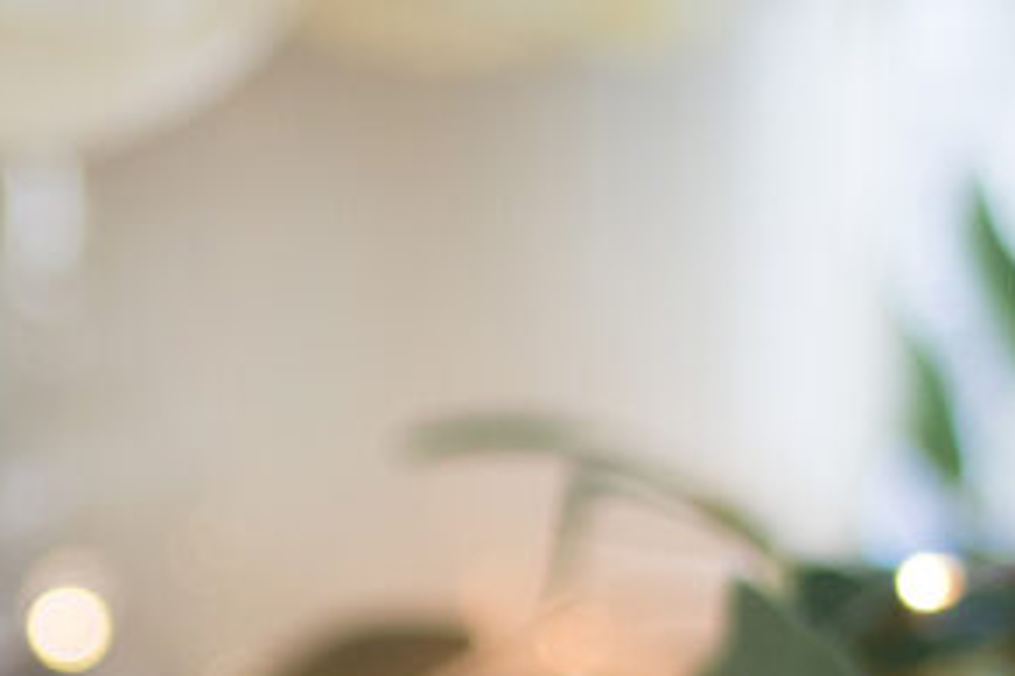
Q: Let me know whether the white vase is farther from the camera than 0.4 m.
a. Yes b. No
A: a
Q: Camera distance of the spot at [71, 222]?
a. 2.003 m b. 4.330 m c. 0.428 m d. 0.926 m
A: d
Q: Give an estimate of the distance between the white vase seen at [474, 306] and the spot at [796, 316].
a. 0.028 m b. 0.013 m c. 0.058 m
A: c
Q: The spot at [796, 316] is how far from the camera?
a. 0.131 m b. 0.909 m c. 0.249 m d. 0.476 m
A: b
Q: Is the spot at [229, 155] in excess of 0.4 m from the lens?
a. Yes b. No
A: a
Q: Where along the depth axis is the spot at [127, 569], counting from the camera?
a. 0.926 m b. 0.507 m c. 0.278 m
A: a
